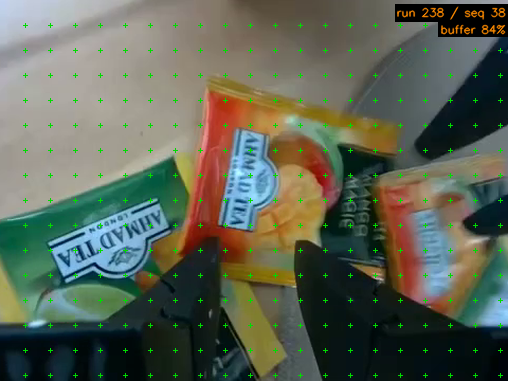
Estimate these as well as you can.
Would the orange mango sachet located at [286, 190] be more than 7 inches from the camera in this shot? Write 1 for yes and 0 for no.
0

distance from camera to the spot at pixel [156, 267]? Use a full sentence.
The spot at pixel [156, 267] is at a depth of 4.0 inches.

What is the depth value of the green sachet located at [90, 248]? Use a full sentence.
The green sachet located at [90, 248] lies at roughly 3.8 inches from the camera.

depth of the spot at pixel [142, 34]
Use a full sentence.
Along the camera's viewing axis, the spot at pixel [142, 34] is 4.7 inches out.

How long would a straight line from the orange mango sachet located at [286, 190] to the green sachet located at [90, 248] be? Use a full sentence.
The green sachet located at [90, 248] lies at a distance from the orange mango sachet located at [286, 190] of about 2.6 inches.

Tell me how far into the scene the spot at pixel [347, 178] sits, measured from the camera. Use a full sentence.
The camera depth at the spot at pixel [347, 178] is 5.1 inches.

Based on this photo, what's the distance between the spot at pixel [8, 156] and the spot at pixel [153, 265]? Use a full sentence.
distance from the spot at pixel [8, 156] to the spot at pixel [153, 265] is roughly 2.1 inches

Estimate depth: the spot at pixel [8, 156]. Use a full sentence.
The distance from the camera to the spot at pixel [8, 156] is 3.7 inches.

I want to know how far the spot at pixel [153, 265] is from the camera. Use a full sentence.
From the lens, the spot at pixel [153, 265] is about 3.9 inches away.

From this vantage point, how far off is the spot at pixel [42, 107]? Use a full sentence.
The camera is separated from the spot at pixel [42, 107] by 4.0 inches.

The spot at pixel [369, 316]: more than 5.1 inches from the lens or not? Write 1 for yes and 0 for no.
0

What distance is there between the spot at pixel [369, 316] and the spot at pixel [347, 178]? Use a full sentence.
The segment joining the spot at pixel [369, 316] and the spot at pixel [347, 178] has a length of 2.9 inches.

